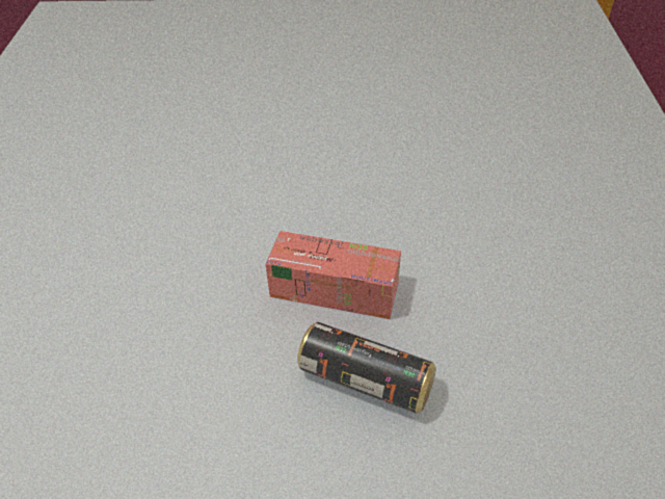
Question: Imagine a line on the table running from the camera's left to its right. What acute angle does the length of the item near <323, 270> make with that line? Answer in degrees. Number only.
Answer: 14

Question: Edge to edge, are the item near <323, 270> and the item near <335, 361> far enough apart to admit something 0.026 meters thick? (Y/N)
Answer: Y

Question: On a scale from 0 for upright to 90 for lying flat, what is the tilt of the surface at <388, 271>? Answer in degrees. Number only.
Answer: 90

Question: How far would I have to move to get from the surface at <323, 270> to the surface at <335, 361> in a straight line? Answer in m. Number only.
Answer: 0.110

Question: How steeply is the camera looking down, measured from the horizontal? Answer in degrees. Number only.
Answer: 46

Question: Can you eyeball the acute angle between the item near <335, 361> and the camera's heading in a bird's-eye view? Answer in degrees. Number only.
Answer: 65

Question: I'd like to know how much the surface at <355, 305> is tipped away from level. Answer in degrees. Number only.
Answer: 90

